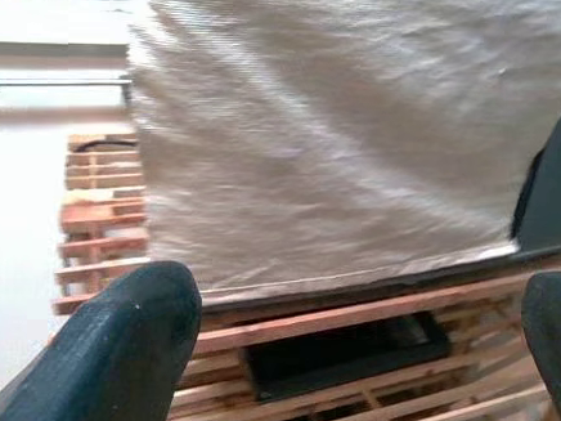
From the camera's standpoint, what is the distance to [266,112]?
350 millimetres

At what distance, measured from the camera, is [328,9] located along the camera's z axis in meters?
0.327

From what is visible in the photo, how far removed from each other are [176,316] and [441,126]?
1.104ft

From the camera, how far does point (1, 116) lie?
76.7 centimetres

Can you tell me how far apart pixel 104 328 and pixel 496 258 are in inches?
18.68

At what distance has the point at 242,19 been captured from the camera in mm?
322

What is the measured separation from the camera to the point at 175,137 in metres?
0.348

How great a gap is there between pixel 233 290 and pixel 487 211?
0.230 meters

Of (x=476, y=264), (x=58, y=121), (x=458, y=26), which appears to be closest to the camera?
(x=458, y=26)

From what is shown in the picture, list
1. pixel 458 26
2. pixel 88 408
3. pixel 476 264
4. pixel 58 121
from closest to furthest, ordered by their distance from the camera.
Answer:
pixel 88 408 → pixel 458 26 → pixel 476 264 → pixel 58 121

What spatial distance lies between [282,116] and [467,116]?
0.143 metres

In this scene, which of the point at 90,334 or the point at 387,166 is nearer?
the point at 90,334

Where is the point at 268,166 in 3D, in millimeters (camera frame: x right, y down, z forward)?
(-8, -30, 367)

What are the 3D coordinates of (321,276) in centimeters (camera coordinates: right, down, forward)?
(3.3, 5.4, 42.3)

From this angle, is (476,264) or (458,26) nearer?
(458,26)

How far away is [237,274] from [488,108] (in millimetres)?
228

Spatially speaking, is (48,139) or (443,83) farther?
(48,139)

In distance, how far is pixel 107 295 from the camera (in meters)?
0.080

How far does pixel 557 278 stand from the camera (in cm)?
9.0

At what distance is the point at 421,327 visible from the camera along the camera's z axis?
0.654m

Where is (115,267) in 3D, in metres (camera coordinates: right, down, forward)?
(-0.146, 0.051, 0.478)

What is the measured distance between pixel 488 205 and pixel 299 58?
0.723ft

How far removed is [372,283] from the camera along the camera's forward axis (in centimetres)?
44.7
